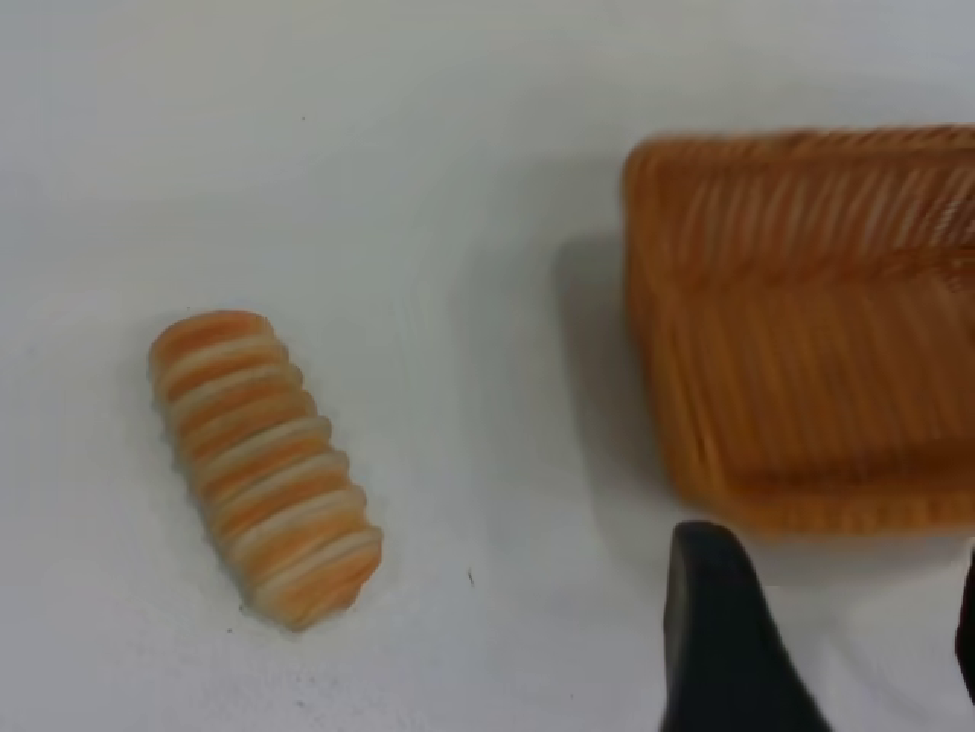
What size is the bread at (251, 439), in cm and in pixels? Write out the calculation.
Actual size ≈ 14.3 cm
Edges: (190, 317), (336, 611)
Size in pixels = √((336 - 190)² + (611 - 317)²) = 328 px
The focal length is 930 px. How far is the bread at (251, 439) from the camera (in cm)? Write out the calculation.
Depth = focal length · actual size / size in pixels = 930 · 14.3 / 328 = 40.5 cm
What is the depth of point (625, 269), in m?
0.473
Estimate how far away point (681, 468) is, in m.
0.440
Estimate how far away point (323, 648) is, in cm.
40.1
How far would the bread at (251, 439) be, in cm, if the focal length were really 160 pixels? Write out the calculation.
Depth = focal length · actual size / size in pixels = 160 · 14.3 / 328 = 7.0 cm
